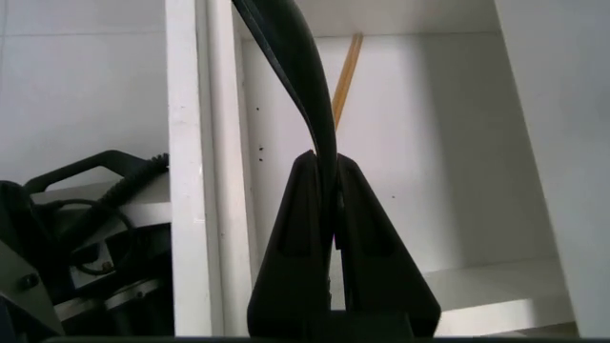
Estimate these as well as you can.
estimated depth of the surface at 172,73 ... 6.8 inches.
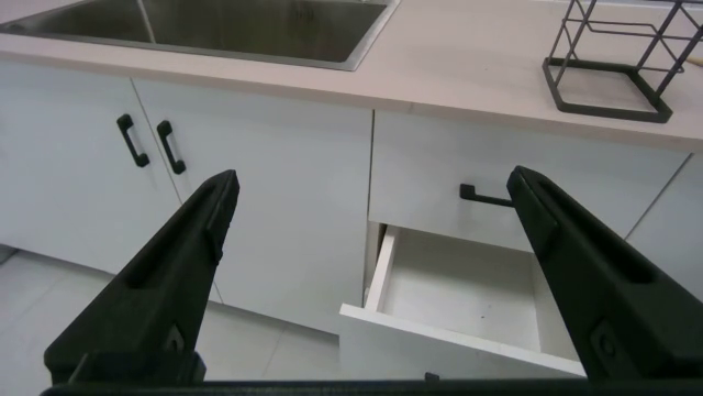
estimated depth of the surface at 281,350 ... 38.0 inches.
